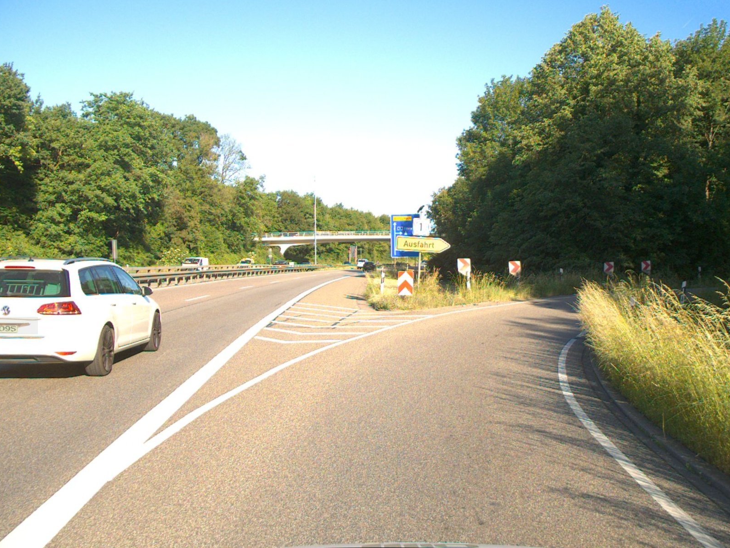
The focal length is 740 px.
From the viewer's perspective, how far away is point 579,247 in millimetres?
47245

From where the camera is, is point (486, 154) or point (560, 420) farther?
point (486, 154)

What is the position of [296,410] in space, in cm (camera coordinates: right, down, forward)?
(-73, 138, 786)

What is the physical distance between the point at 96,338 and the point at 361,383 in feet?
10.9

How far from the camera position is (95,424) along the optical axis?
6.90 metres

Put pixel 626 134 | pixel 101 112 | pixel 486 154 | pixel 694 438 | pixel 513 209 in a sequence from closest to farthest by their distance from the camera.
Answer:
pixel 694 438 → pixel 626 134 → pixel 513 209 → pixel 486 154 → pixel 101 112

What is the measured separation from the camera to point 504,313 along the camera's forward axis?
78.3 ft

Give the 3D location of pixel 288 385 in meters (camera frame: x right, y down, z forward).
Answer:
(-0.98, 1.35, 9.41)

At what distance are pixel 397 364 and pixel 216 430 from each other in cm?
522

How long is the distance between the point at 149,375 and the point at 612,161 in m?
47.5

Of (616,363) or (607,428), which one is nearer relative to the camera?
(607,428)

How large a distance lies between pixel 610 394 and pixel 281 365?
15.3 ft

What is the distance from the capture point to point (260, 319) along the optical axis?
737 inches

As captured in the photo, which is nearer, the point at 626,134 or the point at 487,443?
the point at 487,443

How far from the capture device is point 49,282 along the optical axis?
8.20 metres

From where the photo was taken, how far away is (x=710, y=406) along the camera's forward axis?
5.80 metres

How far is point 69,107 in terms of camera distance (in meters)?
79.4

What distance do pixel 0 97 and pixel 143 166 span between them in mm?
23994

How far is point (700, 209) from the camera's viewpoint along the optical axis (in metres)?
42.5

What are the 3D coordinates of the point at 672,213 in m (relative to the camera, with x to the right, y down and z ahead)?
(19.09, -3.57, 45.34)

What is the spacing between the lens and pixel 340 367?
11.1 meters

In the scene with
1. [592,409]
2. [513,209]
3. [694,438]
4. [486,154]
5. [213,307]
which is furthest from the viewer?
[486,154]

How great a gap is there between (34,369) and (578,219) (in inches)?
1713
